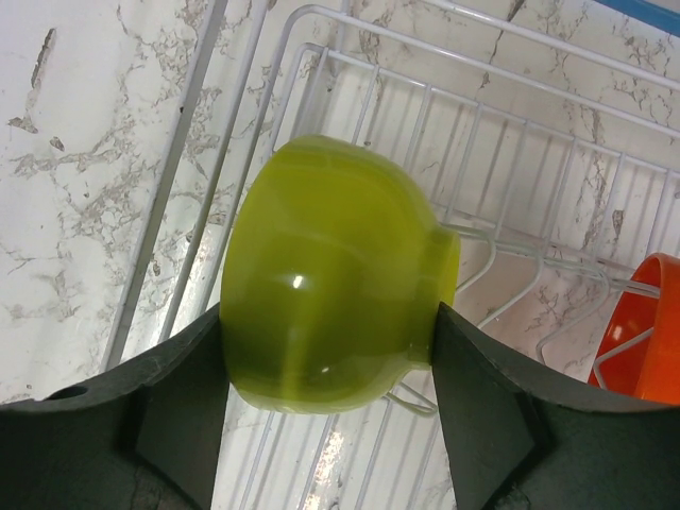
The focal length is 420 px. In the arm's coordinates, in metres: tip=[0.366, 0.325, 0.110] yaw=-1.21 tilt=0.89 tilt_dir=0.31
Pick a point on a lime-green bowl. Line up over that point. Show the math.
Lime-green bowl: at (341, 266)
Going straight down, the gripper lands at: (332, 313)
Offset right in the picture ≈ 0.001 m
Offset up in the picture ≈ 0.018 m
Picture right, in the arm's axes = (cos(yaw), sin(yaw)) = (cos(-1.21), sin(-1.21)) = (0.353, -0.936)
Picture up, in the arm's axes = (-sin(yaw), cos(yaw)) = (0.936, 0.353)
Move = offset right × picture right + offset up × picture up = 0.001 × (0.353, -0.936) + 0.018 × (0.936, 0.353) = (0.017, 0.005) m
Goal = tip + move = (0.366, 0.325) + (0.017, 0.005) = (0.383, 0.330) m
Distance to move = √(0.017² + 0.005²) = 0.018 m
Lined up already (within 0.02 m)? 0.018 < 0.02, so yes
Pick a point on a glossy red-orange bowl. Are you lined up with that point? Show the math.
Glossy red-orange bowl: at (650, 377)
Going straight down, the gripper lands at: (332, 313)
Offset right in the picture ≈ 0.105 m
Offset up in the picture ≈ -0.020 m
Picture right, in the arm's axes = (cos(yaw), sin(yaw)) = (cos(-1.21), sin(-1.21)) = (0.353, -0.936)
Picture up, in the arm's axes = (-sin(yaw), cos(yaw)) = (0.936, 0.353)
Move = offset right × picture right + offset up × picture up = 0.105 × (0.353, -0.936) + (-0.020) × (0.936, 0.353) = (0.018, -0.105) m
Goal = tip + move = (0.366, 0.325) + (0.018, -0.105) = (0.384, 0.220) m
Distance to move = √(0.018² + (-0.105)²) = 0.107 m
Lined up (within 0.02 m)? 0.107 ≥ 0.02, so no
